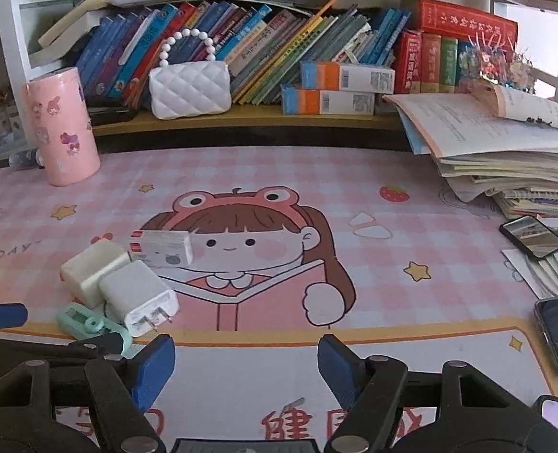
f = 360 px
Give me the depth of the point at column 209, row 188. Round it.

roughly 43 cm

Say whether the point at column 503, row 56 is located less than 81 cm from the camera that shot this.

yes

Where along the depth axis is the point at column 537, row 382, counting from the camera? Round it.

roughly 20 cm

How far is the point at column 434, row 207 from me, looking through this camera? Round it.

roughly 40 cm

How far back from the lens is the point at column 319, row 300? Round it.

roughly 28 cm

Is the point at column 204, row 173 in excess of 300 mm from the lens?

yes

